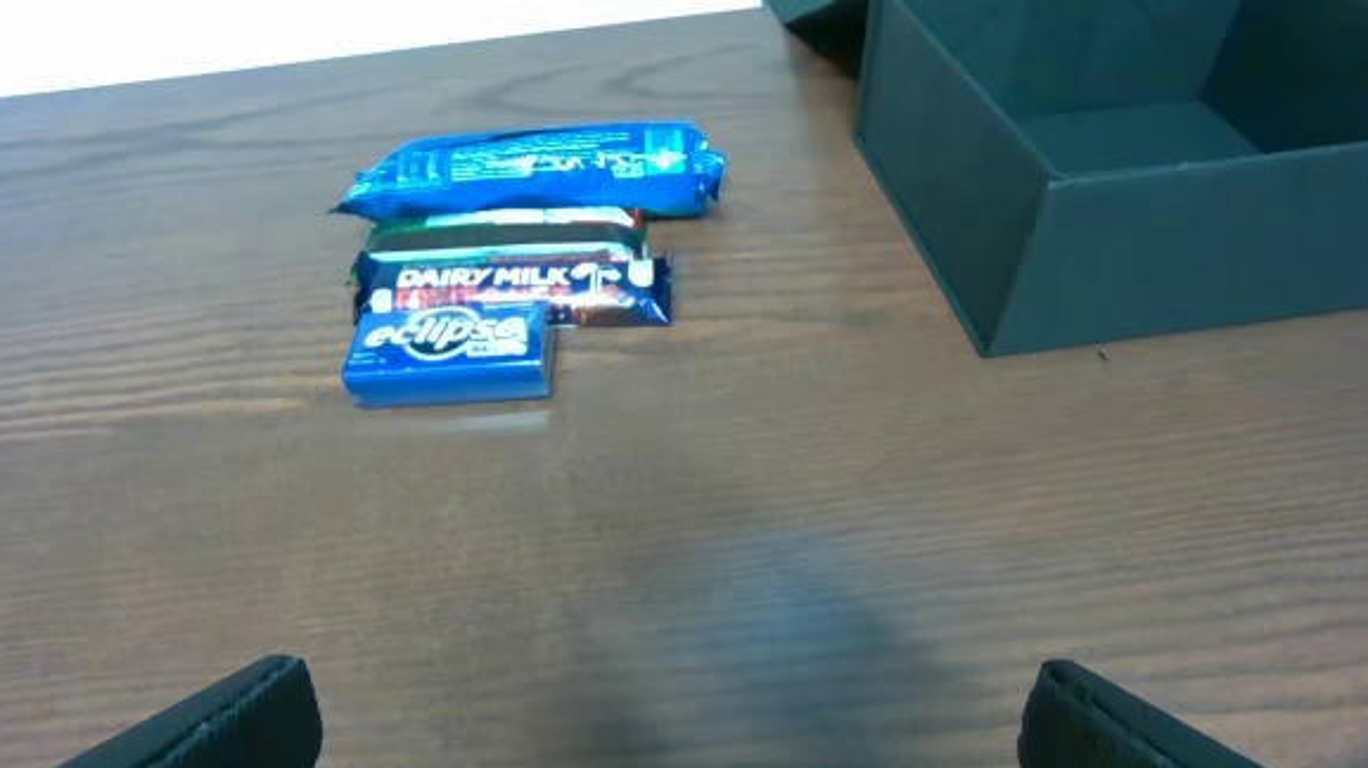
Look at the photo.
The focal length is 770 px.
(1) The blue wrapper near <454, 354> length?
Options: 15.9 cm | 8.0 cm | 11.3 cm
Solution: 8.0 cm
(2) i need the depth for the blue wrapper near <454, 354>
Options: 63.8 cm | 29.7 cm | 13.8 cm | 6.4 cm
Solution: 29.7 cm
(3) which is nearer, the dark matte rectangular container near <1127, 209> or the shiny blue foil packet near <648, 167>
Options: the dark matte rectangular container | the shiny blue foil packet
Solution: the dark matte rectangular container
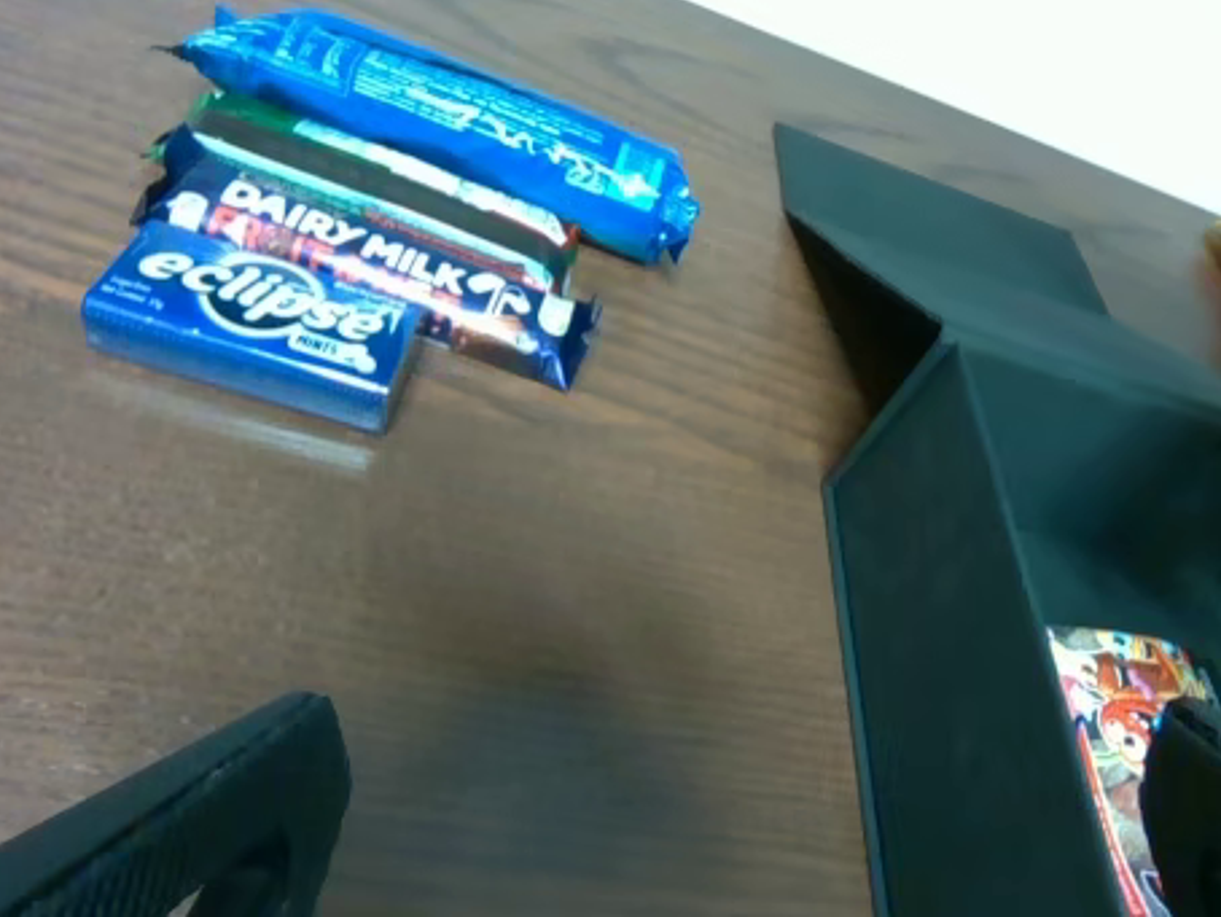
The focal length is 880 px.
(4) i need the depth for the blue wrapper near <297, 57>
Options: 29.0 cm | 15.4 cm
Solution: 29.0 cm
